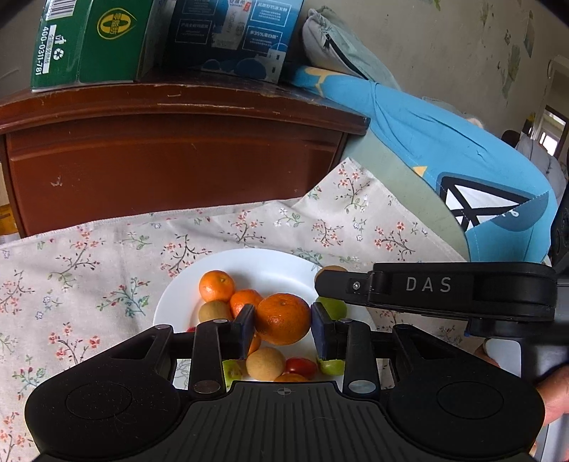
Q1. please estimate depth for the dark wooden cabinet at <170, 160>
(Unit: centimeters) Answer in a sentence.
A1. From the viewpoint of this photo, the dark wooden cabinet at <170, 160> is 26.2 centimeters away.

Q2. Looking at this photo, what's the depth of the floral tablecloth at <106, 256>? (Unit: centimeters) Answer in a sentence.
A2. From the lens, the floral tablecloth at <106, 256> is about 23.4 centimeters away.

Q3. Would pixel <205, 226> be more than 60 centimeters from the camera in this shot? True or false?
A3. False.

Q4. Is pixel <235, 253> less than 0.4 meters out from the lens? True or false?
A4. True.

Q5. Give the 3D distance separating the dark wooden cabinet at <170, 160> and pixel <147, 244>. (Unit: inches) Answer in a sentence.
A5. The vector from the dark wooden cabinet at <170, 160> to pixel <147, 244> has a length of 3.8 inches.

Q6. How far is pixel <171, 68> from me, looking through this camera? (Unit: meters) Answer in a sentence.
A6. From where the picture was taken, pixel <171, 68> is about 0.370 meters away.

